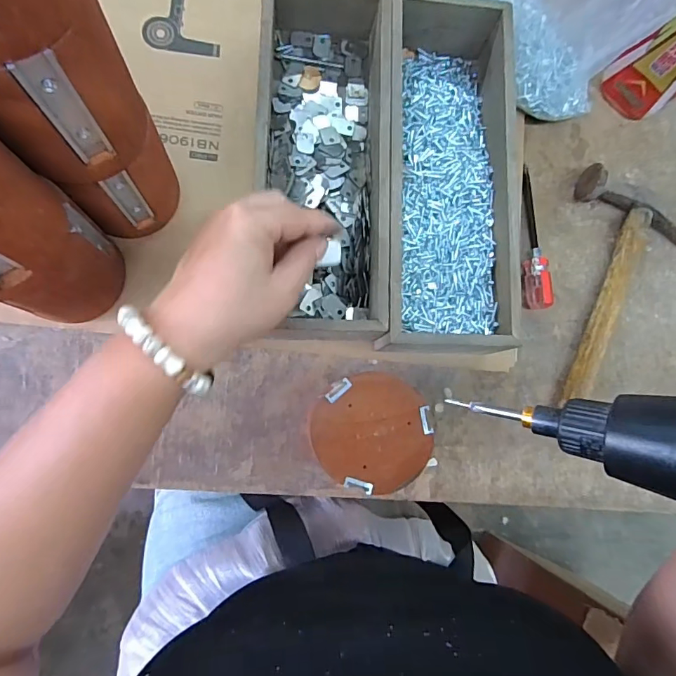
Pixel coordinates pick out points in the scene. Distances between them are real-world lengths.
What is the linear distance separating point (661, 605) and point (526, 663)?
9.2cm

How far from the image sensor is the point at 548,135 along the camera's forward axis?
1.470ft

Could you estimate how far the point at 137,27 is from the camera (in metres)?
0.397

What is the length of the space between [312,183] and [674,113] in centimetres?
39.0

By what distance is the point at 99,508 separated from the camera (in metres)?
0.229

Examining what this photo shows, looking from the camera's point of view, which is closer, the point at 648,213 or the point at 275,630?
the point at 275,630

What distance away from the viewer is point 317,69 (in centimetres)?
40.7

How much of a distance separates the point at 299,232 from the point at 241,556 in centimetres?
25.2

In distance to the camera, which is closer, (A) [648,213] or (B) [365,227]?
(B) [365,227]

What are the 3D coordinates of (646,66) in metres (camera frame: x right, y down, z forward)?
(0.275, -0.242, 0.409)

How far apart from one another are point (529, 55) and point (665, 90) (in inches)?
4.92

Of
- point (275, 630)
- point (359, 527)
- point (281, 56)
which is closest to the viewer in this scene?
point (275, 630)

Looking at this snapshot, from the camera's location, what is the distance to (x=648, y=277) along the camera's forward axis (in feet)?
1.445

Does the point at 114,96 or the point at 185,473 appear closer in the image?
the point at 114,96

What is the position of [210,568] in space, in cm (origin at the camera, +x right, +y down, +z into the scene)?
(-9.8, 17.8, 35.2)

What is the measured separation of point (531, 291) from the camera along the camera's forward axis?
41.0 centimetres

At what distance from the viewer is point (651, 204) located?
0.422 meters

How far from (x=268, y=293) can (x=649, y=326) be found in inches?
15.31

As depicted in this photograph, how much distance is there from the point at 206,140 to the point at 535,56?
0.303 metres

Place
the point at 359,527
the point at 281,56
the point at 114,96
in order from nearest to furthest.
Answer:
the point at 114,96, the point at 359,527, the point at 281,56

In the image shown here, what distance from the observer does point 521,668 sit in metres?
0.190

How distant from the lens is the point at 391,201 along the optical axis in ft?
1.120

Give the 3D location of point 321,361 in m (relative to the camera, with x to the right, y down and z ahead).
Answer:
(-0.014, 0.021, 0.395)
